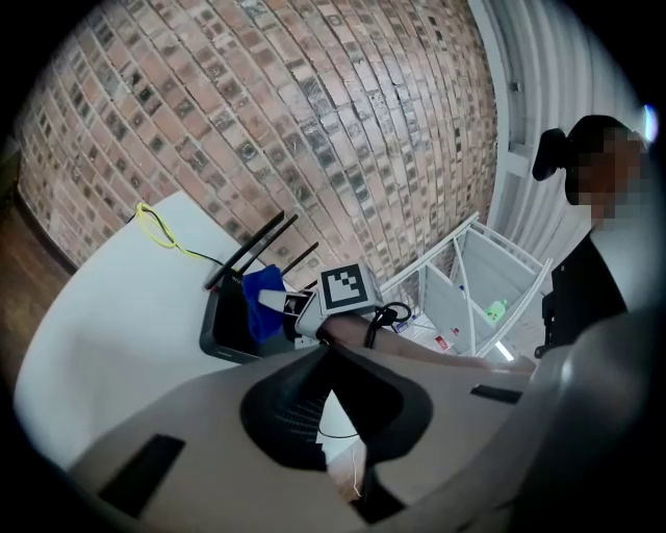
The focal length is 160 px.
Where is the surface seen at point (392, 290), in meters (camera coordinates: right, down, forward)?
(0.440, 0.187, 1.120)

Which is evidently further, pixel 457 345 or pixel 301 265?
pixel 457 345

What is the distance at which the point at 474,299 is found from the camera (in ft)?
4.034

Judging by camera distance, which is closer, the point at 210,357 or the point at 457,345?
the point at 210,357

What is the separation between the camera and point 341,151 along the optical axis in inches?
17.64

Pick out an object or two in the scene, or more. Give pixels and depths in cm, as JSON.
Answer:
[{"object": "router", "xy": [221, 325], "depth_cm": 21.0}, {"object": "cloth", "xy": [263, 322], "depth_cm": 23.8}]

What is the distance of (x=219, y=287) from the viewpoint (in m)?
0.261

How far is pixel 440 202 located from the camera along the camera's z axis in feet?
2.485

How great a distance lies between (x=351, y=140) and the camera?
433 mm

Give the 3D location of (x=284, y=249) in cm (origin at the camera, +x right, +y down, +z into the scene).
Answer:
(-18.7, -6.3, 58.6)

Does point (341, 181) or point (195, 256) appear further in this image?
point (341, 181)

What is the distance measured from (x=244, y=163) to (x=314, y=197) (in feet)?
0.805

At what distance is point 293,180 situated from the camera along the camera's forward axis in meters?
0.453

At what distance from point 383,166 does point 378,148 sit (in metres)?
0.071

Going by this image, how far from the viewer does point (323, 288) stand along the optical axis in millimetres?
201

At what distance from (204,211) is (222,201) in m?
0.067

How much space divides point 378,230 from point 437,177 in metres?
0.424

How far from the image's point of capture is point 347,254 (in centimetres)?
72.5
